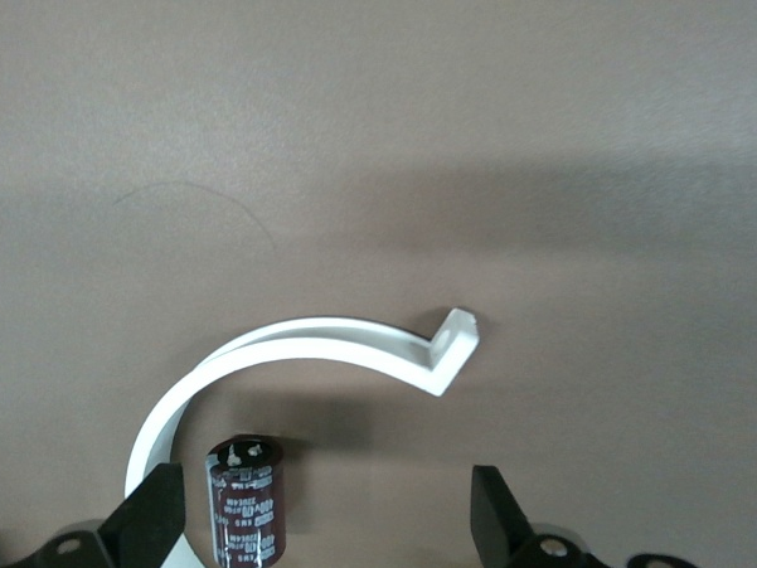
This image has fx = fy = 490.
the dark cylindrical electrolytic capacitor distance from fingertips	3.9 centimeters.
